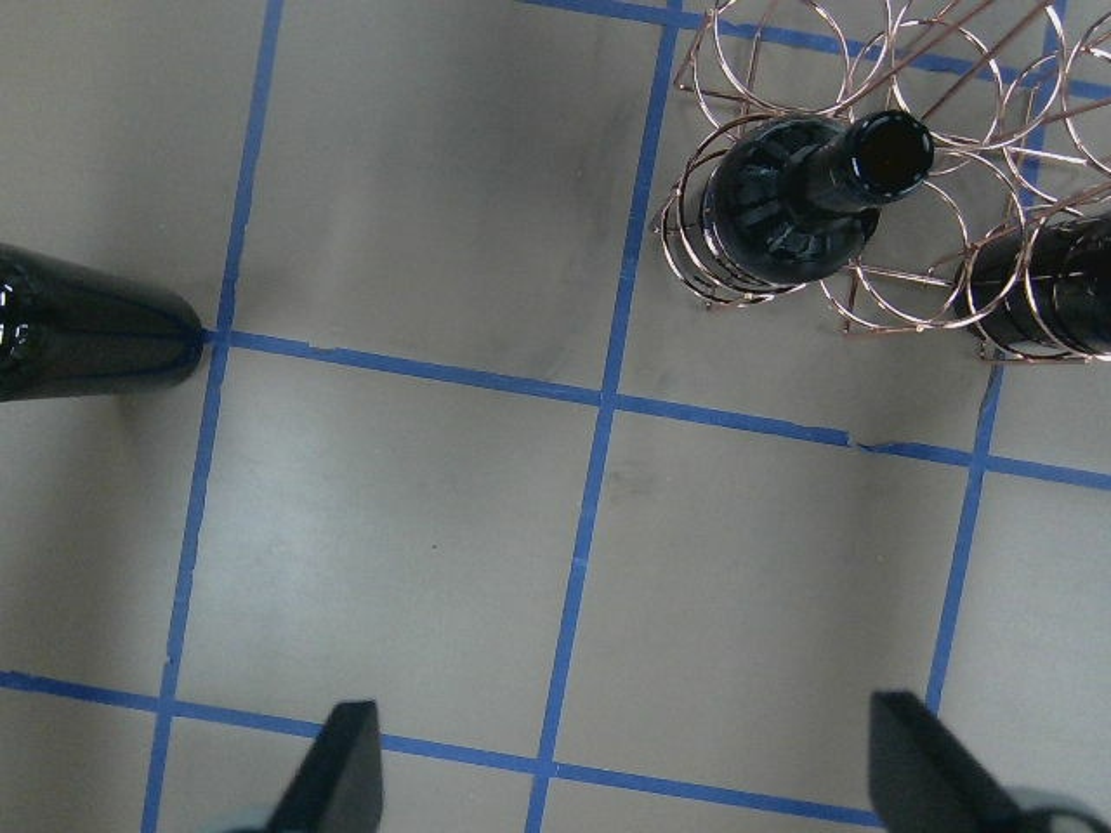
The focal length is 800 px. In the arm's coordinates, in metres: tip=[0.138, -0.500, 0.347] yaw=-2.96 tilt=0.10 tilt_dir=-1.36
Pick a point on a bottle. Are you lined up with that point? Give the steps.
Bottle: at (795, 191)
Where the gripper would land: (583, 514)
Error right in the picture ≈ 0.081 m
Error up in the picture ≈ 0.147 m
Picture right, in the arm's axes = (cos(yaw), sin(yaw)) = (cos(-2.96), sin(-2.96)) = (-0.984, -0.181)
Picture up, in the arm's axes = (-sin(yaw), cos(yaw)) = (0.181, -0.984)
Move = error right · picture right + error up · picture up = 0.081 · (-0.984, -0.181) + 0.147 · (0.181, -0.984) = (-0.053, -0.159) m
Goal = tip + move = (0.138, -0.500) + (-0.053, -0.159) = (0.085, -0.659) m
Length of the move = √((-0.053)² + (-0.159)²) = 0.168 m
Lined up (within 0.02 m)? 0.168 ≥ 0.02, so no
